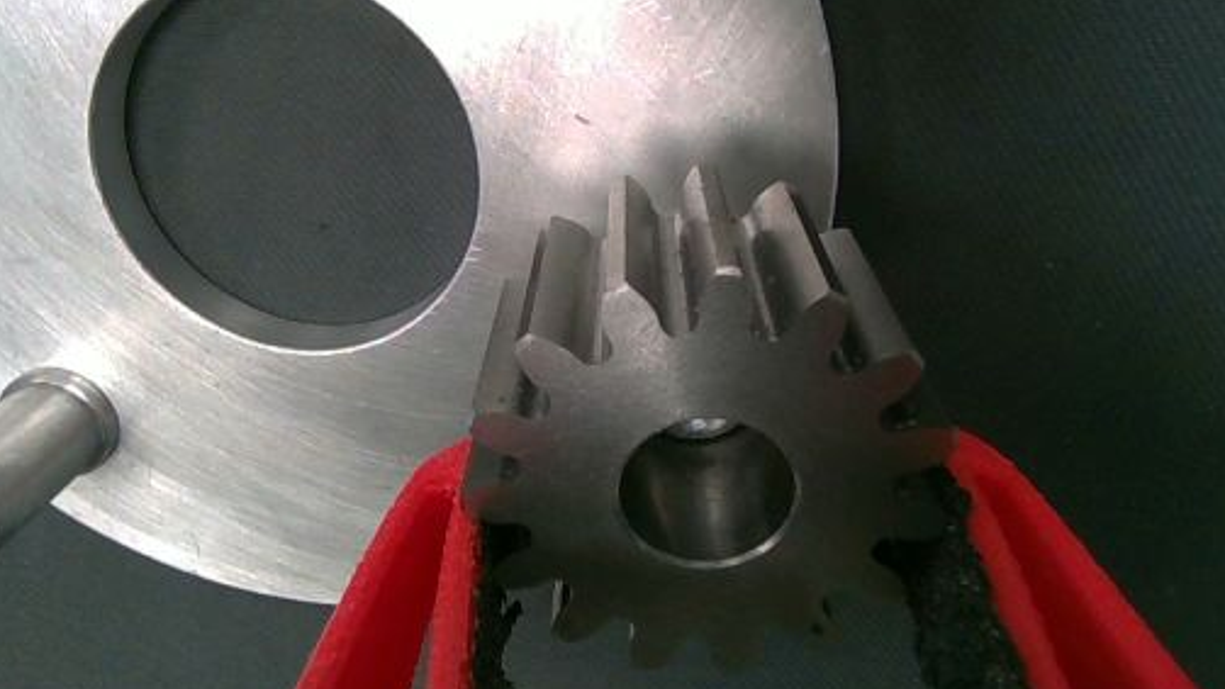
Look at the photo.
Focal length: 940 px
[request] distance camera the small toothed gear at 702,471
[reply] around 8.7cm
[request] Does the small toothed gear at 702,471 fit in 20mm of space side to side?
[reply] nope
